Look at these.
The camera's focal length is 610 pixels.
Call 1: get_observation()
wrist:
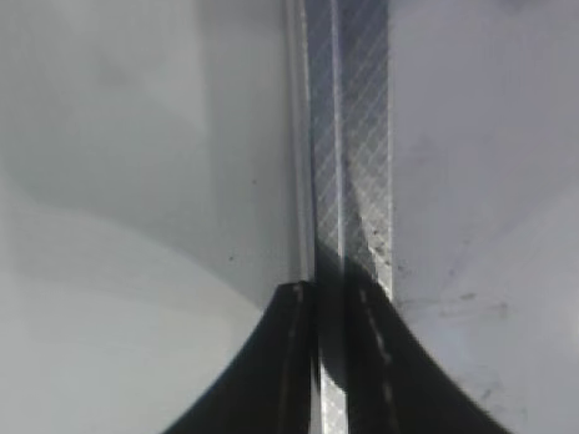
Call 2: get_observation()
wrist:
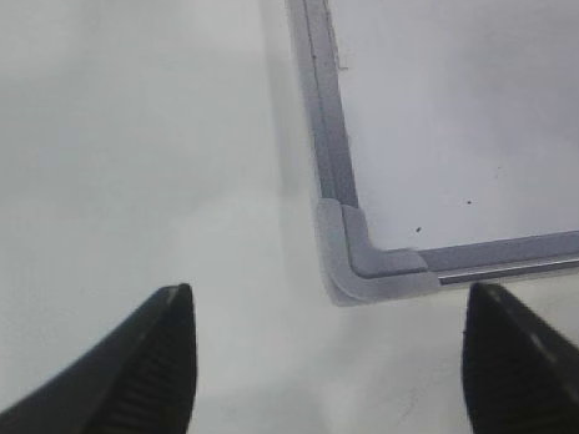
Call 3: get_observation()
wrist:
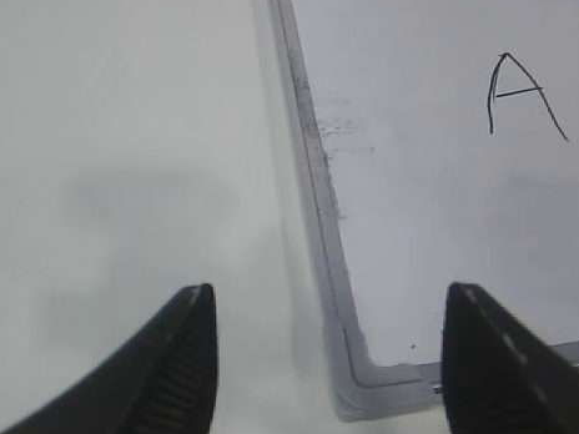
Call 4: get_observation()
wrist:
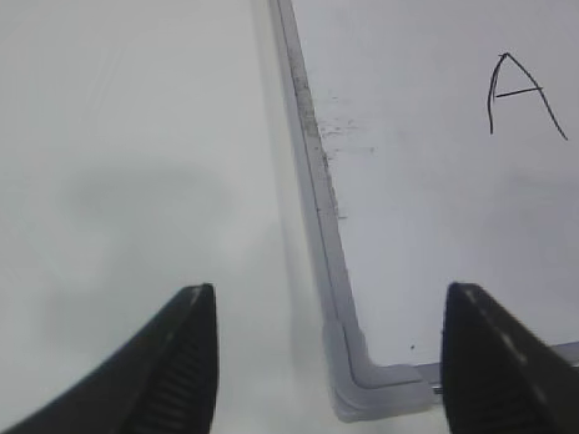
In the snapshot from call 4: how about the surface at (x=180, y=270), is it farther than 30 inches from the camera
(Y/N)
N
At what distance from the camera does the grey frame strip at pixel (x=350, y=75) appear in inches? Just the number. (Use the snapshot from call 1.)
4.0
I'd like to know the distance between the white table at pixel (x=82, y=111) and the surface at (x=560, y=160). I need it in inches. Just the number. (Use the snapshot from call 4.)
12.8
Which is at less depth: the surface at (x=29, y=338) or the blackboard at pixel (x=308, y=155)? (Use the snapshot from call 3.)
surface at (x=29, y=338)
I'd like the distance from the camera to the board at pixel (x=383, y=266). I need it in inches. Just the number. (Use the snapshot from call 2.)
10.8
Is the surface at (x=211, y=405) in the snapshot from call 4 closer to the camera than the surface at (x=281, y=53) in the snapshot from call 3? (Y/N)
Y
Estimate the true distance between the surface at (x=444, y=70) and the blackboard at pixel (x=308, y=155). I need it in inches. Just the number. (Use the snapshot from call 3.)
5.0
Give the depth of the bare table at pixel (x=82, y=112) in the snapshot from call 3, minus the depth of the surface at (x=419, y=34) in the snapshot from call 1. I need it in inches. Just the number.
13.2
